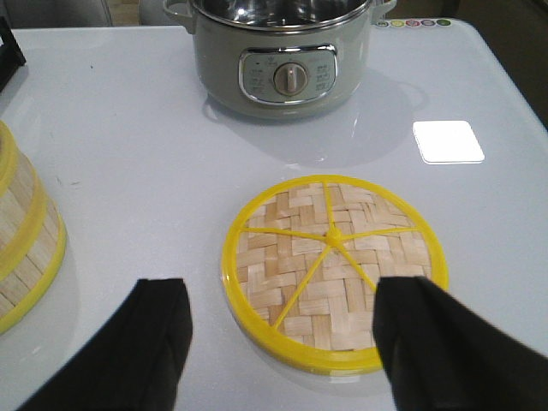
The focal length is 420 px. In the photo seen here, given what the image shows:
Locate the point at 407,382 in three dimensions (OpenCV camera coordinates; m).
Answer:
(0.027, 0.038, 0.085)

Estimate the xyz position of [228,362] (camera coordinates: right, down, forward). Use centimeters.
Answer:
(-3.8, 14.5, 36.9)

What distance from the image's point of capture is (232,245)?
0.43m

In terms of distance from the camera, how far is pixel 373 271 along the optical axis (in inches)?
15.39

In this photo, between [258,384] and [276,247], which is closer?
[258,384]

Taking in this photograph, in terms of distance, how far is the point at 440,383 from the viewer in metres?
0.07

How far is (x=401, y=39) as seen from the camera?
73.7 centimetres

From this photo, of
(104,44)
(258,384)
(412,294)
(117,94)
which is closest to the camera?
(412,294)

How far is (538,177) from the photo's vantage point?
1.691ft

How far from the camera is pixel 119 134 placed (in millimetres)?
574

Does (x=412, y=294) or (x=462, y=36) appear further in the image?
(x=462, y=36)

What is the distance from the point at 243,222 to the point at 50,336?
0.21 meters

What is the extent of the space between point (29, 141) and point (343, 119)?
42.5 cm

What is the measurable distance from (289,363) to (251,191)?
0.21 meters

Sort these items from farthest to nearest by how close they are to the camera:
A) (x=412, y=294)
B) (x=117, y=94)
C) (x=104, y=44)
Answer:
1. (x=104, y=44)
2. (x=117, y=94)
3. (x=412, y=294)

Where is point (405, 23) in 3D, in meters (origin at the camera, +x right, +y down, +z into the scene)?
(0.244, -0.313, 0.773)

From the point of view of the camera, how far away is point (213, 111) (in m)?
0.61

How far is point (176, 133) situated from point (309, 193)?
0.719ft

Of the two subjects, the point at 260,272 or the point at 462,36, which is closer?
the point at 260,272

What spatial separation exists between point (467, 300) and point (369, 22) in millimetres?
349

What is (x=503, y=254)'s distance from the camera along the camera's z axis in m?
0.44

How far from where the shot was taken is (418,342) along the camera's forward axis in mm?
85

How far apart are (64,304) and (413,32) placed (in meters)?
0.69
